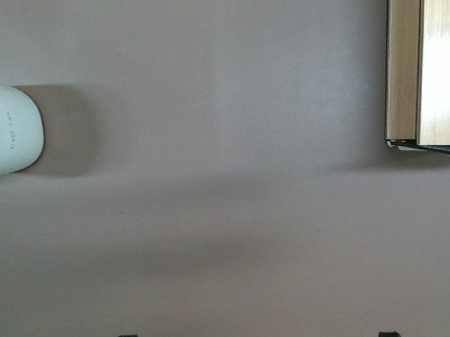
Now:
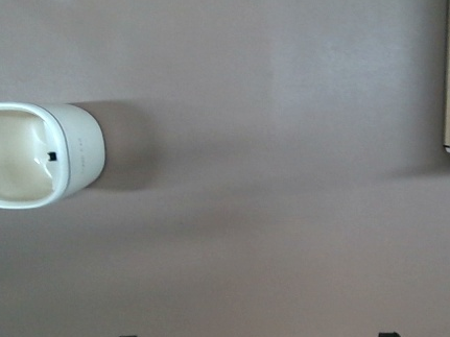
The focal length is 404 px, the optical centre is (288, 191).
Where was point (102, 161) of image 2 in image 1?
[40, 145]
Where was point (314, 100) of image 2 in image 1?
[256, 91]
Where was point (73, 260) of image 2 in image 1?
[7, 248]
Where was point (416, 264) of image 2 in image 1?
[359, 262]
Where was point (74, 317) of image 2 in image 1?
[5, 309]
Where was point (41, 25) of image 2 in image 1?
out of view
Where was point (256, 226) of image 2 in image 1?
[196, 218]
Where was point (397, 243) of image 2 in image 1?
[340, 240]
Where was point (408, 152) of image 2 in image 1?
[351, 147]
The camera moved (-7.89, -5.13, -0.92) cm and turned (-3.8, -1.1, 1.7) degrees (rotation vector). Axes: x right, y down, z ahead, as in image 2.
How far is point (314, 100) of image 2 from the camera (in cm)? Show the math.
Match in image 1: (256, 91)
Lens distortion: small
Without the rotation = (256, 91) rotated by (3.8, 1.1, -1.7) degrees = (260, 63)
Shift in x = 260 - 314 = -54 px
Pixels from centre = 260 - 288 = -28 px
Depth = (focal length * move right - pixels from centre * move ahead) / shift = (404 * (-7.89) - (-28) * (-0.92)) / (-54) = (-3187.56 - 25.76) / (-54) = -3213.32 / (-54) = 59.5 cm
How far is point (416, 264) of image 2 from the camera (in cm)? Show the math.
Match in image 1: (359, 262)
Lens distortion: small
Without the rotation = (359, 262) rotated by (3.8, 1.1, -1.7) degrees = (368, 233)
Shift in x = 368 - 416 = -48 px
Pixels from centre = 368 - 288 = 80 px
Depth = (focal length * move right - pixels from centre * move ahead) / shift = (404 * (-7.89) - 80 * (-0.92)) / (-48) = (-3187.56 - (-73.6)) / (-48) = -3113.96 / (-48) = 64.9 cm
